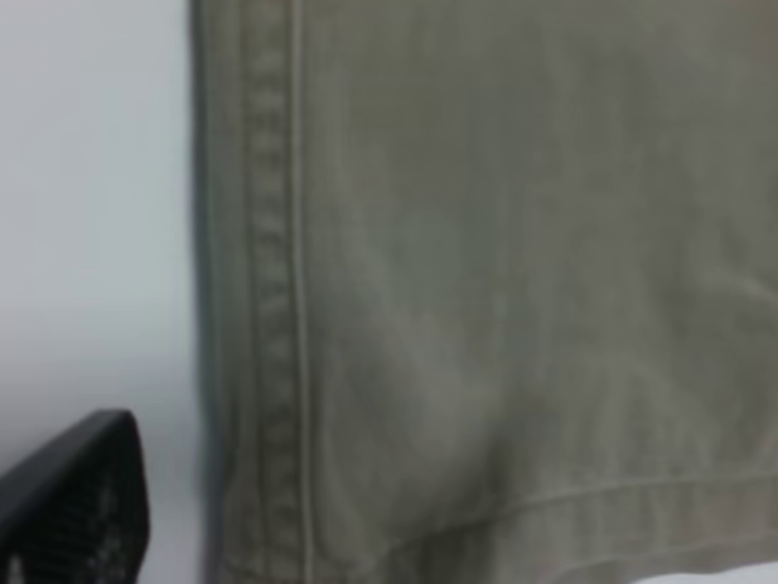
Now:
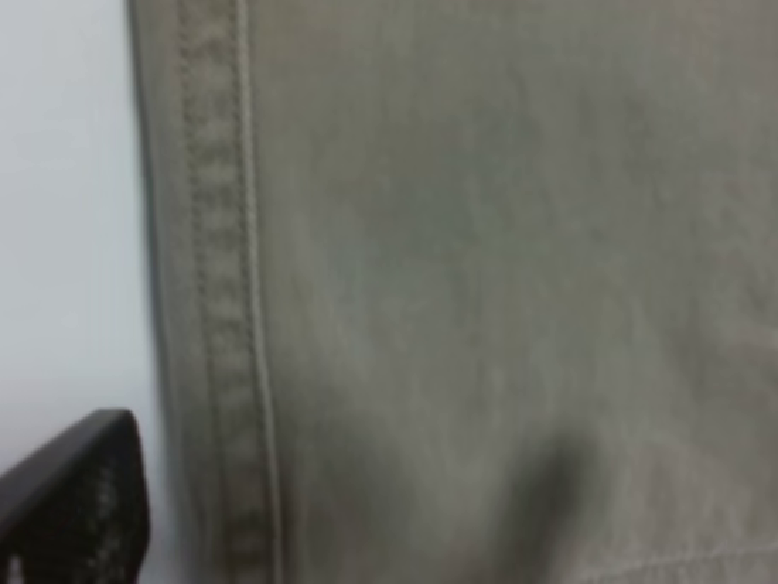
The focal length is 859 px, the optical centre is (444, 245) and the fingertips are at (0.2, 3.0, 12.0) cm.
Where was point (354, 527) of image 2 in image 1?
[370, 430]
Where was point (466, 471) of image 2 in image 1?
[470, 390]
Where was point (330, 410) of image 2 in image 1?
[355, 325]
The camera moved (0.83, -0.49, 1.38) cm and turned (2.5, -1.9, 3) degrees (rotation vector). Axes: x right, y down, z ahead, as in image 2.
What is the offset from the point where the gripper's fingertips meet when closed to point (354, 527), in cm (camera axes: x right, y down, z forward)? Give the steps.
Match in image 1: (370, 430)
Lens distortion: small
Corrected for the turn = (370, 430) rotated by (-2.5, 1.9, -3) degrees = (409, 472)
Disparity in x = 409 - 354 = 55 px
Pixels from centre = 409 - 444 = -35 px
Depth = (focal length * move right - pixels from centre * move ahead) / disparity = (859 * 0.83 - (-35) * 1.38) / 55 = (712.97 - (-48.3)) / 55 = 761.27 / 55 = 13.8 cm
Right of the camera = (x - centre x) * depth / focal length = (354 - 444) * 13.8 / 859 = -1.4 cm
Down from the camera = (y - centre y) * depth / focal length = (527 - 245) * 13.8 / 859 = 4.5 cm
From the fingertips = (right, down, depth) - fingertips = (-1.4, 4.5, 13.8) - (0.2, 3.0, 12.0) = (-1.6, 1.5, 1.8) cm
Is that point where the fingertips would close? no
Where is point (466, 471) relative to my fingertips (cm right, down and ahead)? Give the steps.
Match in image 1: (470, 390)
Lens distortion: small
Corrected for the turn = (470, 390) rotated by (-2.5, 1.9, -3) degrees = (508, 427)
Disparity in y = 427 - 471 = -44 px
Pixels from centre = 427 - 245 = 182 px
Depth = (focal length * move down - pixels from centre * move ahead) / disparity = (859 * (-0.49) - 182 * 1.38) / (-44) = (-420.91 - 251.16) / (-44) = -672.07 / (-44) = 15.3 cm
Right of the camera = (x - centre x) * depth / focal length = (466 - 444) * 15.3 / 859 = 0.4 cm
Down from the camera = (y - centre y) * depth / focal length = (471 - 245) * 15.3 / 859 = 4.0 cm
From the fingertips = (right, down, depth) - fingertips = (0.4, 4.0, 15.3) - (0.2, 3.0, 12.0) = (0.2, 1.0, 3.3) cm
Is that point where the fingertips would close? no
